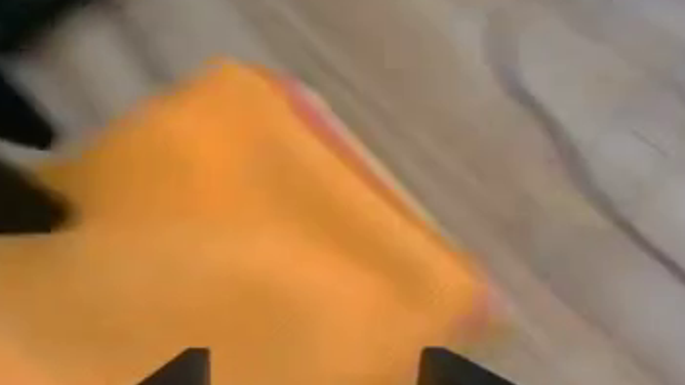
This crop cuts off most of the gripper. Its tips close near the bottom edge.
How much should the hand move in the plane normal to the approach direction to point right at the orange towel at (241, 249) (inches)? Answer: 0.8 inches to the left; 0.8 inches down
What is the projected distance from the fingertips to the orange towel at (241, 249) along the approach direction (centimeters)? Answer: ~12.3 centimeters
